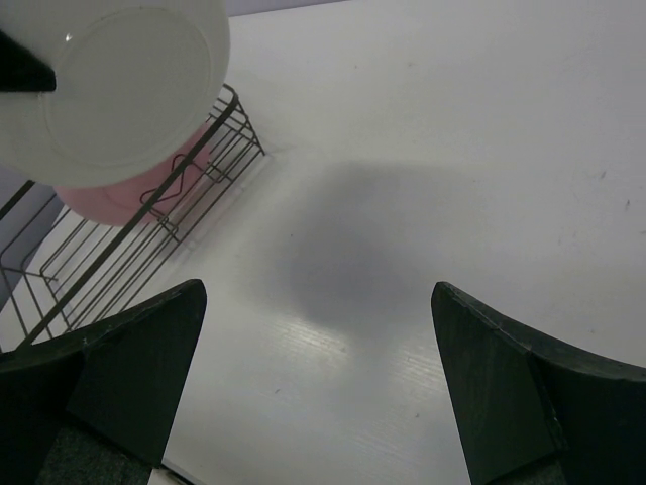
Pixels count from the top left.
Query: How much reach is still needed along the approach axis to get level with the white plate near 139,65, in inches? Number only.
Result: 7.1
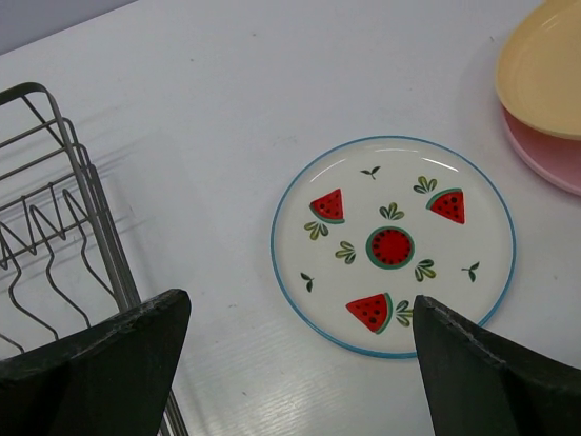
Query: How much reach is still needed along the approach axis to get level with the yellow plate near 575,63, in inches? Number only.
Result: 11.6
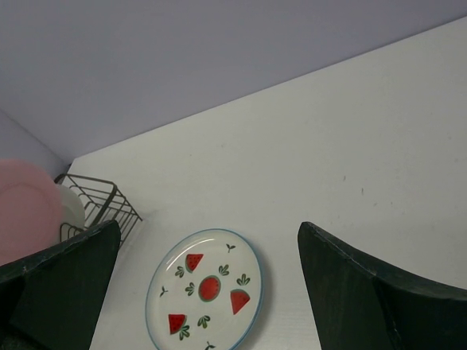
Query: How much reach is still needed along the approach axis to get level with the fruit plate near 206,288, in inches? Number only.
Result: 4.4
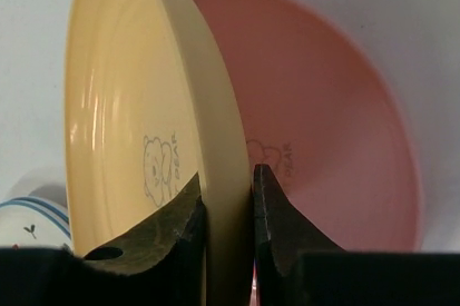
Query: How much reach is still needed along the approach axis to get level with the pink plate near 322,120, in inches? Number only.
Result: 2.4
